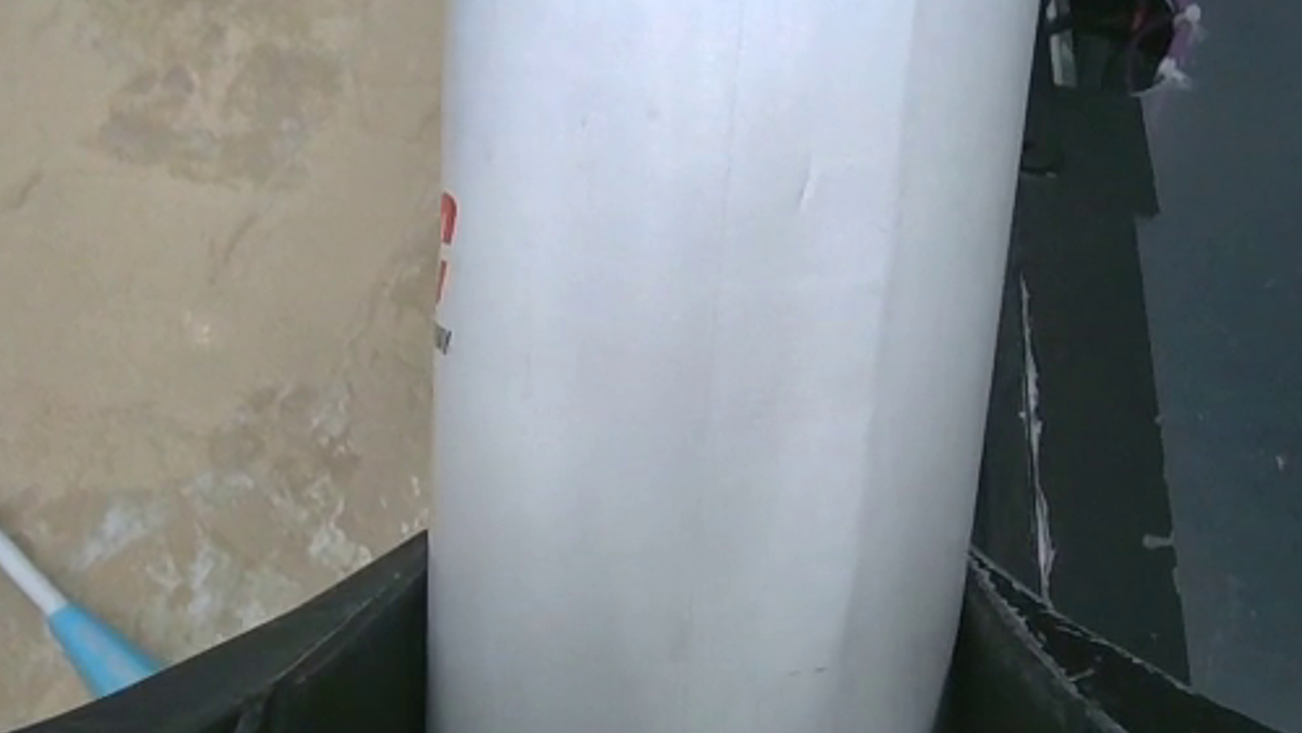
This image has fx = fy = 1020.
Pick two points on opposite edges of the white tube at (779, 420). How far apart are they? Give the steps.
Actual size ≈ 5.5 cm
Edges: (437, 409), (982, 428)
Size in the image = √((982 − 437)² + (428 − 409)²) = 545 px
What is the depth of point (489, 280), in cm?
9.3
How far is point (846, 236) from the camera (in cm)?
8.8
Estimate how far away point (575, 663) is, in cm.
9.2
